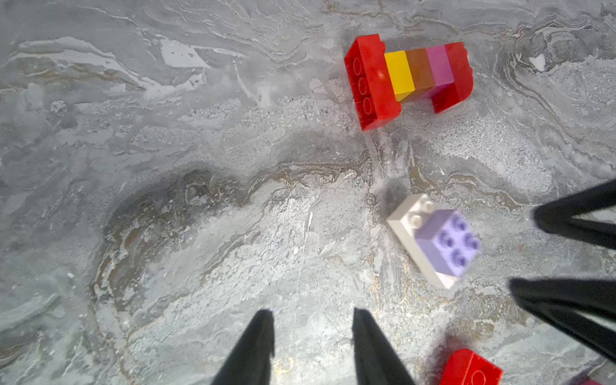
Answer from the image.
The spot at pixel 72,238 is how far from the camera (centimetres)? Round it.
roughly 18 cm

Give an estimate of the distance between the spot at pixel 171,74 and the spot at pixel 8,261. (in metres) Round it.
roughly 0.15 m

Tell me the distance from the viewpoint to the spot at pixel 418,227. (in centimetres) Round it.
roughly 20 cm

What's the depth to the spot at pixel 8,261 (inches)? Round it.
roughly 7 in

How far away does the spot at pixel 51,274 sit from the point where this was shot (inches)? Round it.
roughly 7 in

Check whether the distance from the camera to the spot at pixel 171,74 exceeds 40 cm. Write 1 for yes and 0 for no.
0

